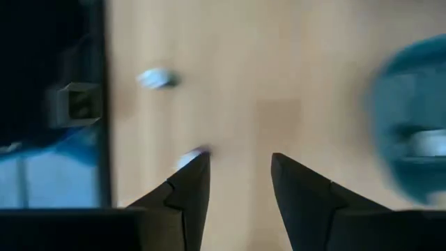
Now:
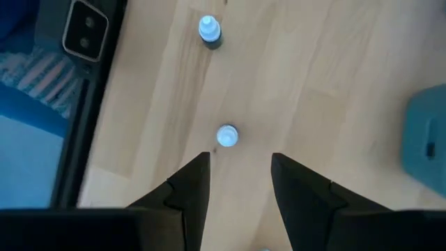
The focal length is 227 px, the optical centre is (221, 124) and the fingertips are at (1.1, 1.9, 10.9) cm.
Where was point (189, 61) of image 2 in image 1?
[159, 104]
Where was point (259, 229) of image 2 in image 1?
[251, 230]
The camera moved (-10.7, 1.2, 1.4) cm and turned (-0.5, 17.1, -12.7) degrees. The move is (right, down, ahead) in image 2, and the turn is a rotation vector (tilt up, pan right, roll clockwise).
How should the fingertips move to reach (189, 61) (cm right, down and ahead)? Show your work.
Match in image 1: (159, 104)
Lens distortion: small
With the camera's turn undone = (159, 104) rotated by (0.5, -17.1, 12.7) degrees = (85, 76)
Parallax in x = 85 − 189 = -104 px
Pixels from centre = 85 − 221 = -136 px
Depth = (focal length × move right − pixels from centre × move ahead) ÷ parallax = (227 × (-10.7) − (-136) × 1.4) ÷ (-104) = (-2428.9 − (-190.4)) ÷ (-104) = -2238.5 ÷ (-104) = 21.5 cm
Right of the camera = (x − centre x) × depth ÷ focal length = (189 − 221) × 21.5 ÷ 227 = -3.0 cm
Down from the camera = (y − centre y) × depth ÷ focal length = (61 − 124) × 21.5 ÷ 227 = -6.0 cm
From the fingertips = (right, down, depth) − fingertips = (-3.0, -6.0, 21.5) − (1.1, 1.9, 10.9) = (-4.1, -7.9, 10.6) cm
If I closed now, would that point be between the fingertips? no
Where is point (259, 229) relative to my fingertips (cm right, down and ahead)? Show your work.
Match in image 1: (251, 230)
Lens distortion: small
With the camera's turn undone = (251, 230) rotated by (0.5, -17.1, 12.7) degrees = (159, 226)
Parallax in x = 159 − 259 = -100 px
Pixels from centre = 159 − 221 = -62 px
Depth = (focal length × move right − pixels from centre × move ahead) ÷ parallax = (227 × (-10.7) − (-62) × 1.4) ÷ (-100) = (-2428.9 − (-86.8)) ÷ (-100) = -2342.1 ÷ (-100) = 23.4 cm
Right of the camera = (x − centre x) × depth ÷ focal length = (259 − 221) × 23.4 ÷ 227 = 3.9 cm
Down from the camera = (y − centre y) × depth ÷ focal length = (229 − 124) × 23.4 ÷ 227 = 10.8 cm
From the fingertips = (right, down, depth) − fingertips = (3.9, 10.8, 23.4) − (1.1, 1.9, 10.9) = (2.8, 8.9, 12.5) cm
If I closed now, would that point be between the fingertips? no
